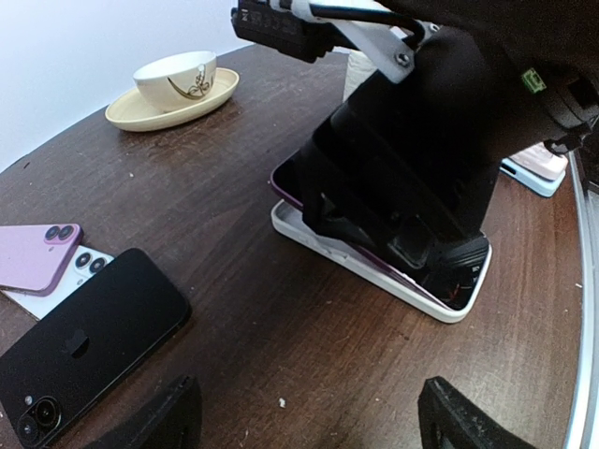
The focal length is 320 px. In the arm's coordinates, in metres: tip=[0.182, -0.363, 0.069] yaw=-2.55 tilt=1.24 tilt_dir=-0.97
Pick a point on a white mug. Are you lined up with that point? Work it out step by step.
White mug: pixel (175, 81)
Going straight down, the gripper lands at: (312, 429)
Gap right in the picture ≈ -0.162 m
Gap up in the picture ≈ 0.329 m
Picture right, in the arm's axes = (cos(yaw), sin(yaw)) = (cos(-2.55), sin(-2.55)) = (-0.830, -0.558)
Picture up, in the arm's axes = (-sin(yaw), cos(yaw)) = (0.558, -0.830)
Move = gap right * picture right + gap up * picture up = -0.162 * (-0.830, -0.558) + 0.329 * (0.558, -0.830) = (0.318, -0.183) m
New position = tip + move = (0.182, -0.363) + (0.318, -0.183) = (0.500, -0.546) m
Length of the move = sqrt(0.318^2 + (-0.183)^2) = 0.367 m
Lined up (within 0.02 m)? 0.367 >= 0.02, so no
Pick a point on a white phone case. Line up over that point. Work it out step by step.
White phone case: pixel (38, 306)
Going straight down, the gripper lands at: (312, 429)
Gap right in the picture ≈ -0.198 m
Gap up in the picture ≈ 0.053 m
Picture right, in the arm's axes = (cos(yaw), sin(yaw)) = (cos(-2.55), sin(-2.55)) = (-0.830, -0.558)
Picture up, in the arm's axes = (-sin(yaw), cos(yaw)) = (0.558, -0.830)
Move = gap right * picture right + gap up * picture up = -0.198 * (-0.830, -0.558) + 0.053 * (0.558, -0.830) = (0.194, 0.066) m
New position = tip + move = (0.182, -0.363) + (0.194, 0.066) = (0.376, -0.297) m
Length of the move = sqrt(0.194^2 + 0.066^2) = 0.205 m
Lined up already (within 0.02 m)? 0.205 >= 0.02, so no
